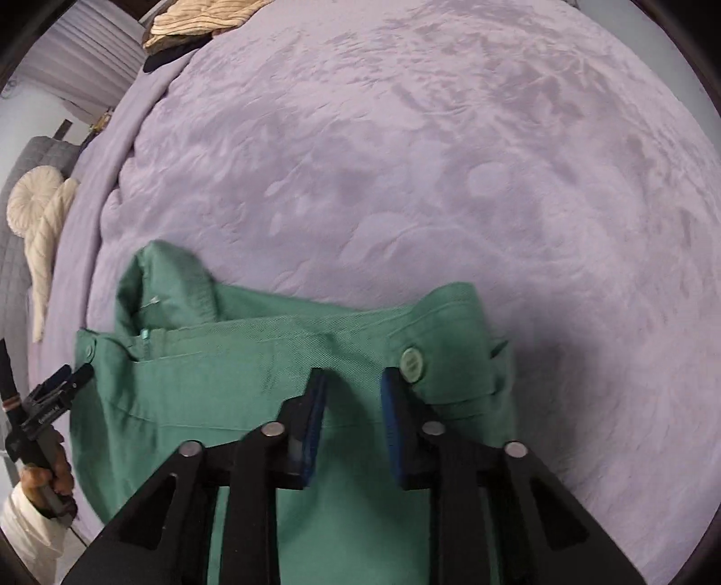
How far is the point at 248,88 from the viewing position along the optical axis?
0.788 ft

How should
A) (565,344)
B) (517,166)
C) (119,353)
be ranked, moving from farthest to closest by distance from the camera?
(119,353)
(517,166)
(565,344)

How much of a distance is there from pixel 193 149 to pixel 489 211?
12.44 inches

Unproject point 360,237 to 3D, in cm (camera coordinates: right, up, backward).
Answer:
(0.5, 4.2, -16.4)

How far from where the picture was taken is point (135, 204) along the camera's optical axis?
293mm

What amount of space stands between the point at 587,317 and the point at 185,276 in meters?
0.252

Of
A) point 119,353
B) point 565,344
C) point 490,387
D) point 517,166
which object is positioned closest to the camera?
point 490,387

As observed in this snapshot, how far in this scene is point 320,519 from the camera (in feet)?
0.368

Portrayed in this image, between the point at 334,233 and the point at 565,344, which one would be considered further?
the point at 334,233

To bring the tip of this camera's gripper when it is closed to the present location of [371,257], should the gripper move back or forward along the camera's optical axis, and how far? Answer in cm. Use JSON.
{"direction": "forward", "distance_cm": 2.9}

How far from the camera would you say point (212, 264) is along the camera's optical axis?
0.198 metres

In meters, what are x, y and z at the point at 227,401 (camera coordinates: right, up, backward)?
(-0.069, -0.051, -0.136)

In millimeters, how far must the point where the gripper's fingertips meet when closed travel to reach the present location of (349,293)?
55

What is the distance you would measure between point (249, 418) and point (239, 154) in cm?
22.1

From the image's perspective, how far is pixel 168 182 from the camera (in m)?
0.254

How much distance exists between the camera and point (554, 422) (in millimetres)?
105

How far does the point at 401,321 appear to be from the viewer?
4.40 inches

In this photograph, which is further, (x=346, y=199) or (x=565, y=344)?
(x=346, y=199)

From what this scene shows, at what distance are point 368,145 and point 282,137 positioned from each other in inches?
3.13

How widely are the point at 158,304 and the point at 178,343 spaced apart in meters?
0.051

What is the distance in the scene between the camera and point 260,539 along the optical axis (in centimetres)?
4.0

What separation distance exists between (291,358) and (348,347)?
2.8cm

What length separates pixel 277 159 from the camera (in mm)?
197

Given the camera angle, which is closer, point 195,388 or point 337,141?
point 195,388

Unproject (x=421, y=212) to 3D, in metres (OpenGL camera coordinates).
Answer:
(0.041, 0.057, -0.154)

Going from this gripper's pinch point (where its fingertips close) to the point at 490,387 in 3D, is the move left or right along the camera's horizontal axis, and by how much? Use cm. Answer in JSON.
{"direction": "right", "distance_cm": 4.7}

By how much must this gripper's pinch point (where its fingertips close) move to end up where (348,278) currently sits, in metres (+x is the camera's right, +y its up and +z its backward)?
(-0.004, 0.054, -0.033)
